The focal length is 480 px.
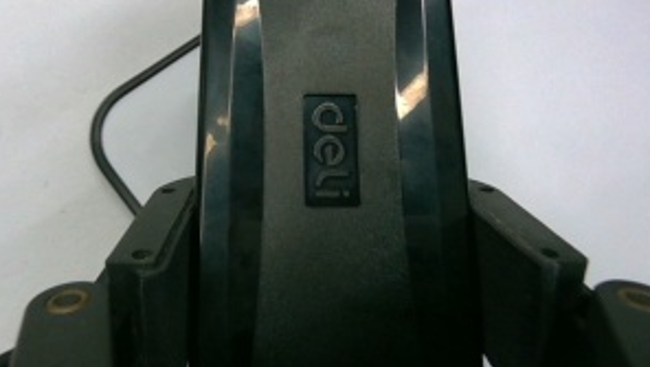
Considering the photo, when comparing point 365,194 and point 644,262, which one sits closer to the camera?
point 365,194

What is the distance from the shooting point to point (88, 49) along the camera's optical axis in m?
0.155

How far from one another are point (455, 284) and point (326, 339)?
0.024 metres

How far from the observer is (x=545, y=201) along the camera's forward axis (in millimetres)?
156

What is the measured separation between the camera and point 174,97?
0.496ft

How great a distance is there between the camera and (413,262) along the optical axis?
81 mm

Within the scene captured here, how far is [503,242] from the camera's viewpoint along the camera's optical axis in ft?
0.253

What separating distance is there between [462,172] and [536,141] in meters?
0.090

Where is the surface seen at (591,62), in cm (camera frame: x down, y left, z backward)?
(-4.2, -9.3, -17.5)

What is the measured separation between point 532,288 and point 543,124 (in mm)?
109

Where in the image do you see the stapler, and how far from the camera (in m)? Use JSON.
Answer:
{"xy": [328, 245], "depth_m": 0.078}

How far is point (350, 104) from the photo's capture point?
81 mm

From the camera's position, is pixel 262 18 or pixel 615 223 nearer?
pixel 262 18

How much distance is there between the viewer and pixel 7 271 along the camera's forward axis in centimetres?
13.0

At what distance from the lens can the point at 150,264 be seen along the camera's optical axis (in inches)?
2.54

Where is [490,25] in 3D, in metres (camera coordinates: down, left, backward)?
(-0.056, -0.059, -0.175)
